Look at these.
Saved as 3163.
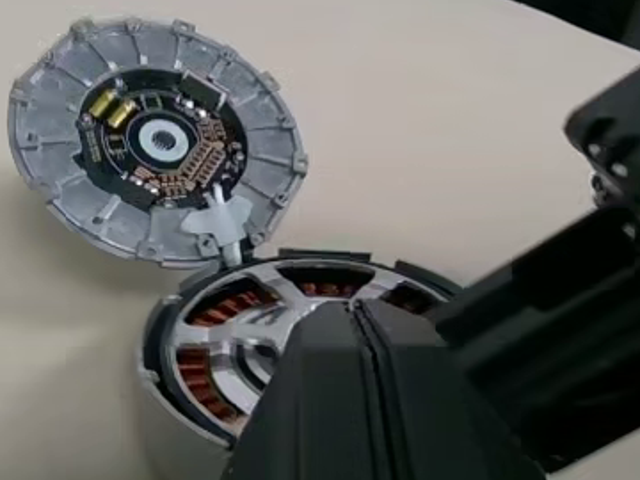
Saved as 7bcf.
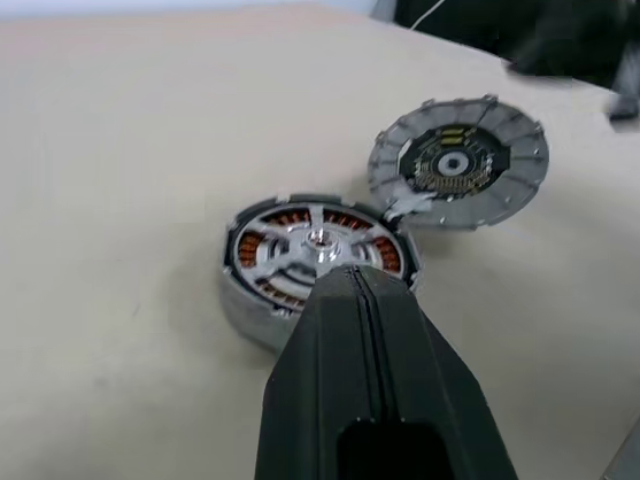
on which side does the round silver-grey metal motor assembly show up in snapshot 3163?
left

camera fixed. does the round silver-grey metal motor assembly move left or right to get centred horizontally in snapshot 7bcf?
left

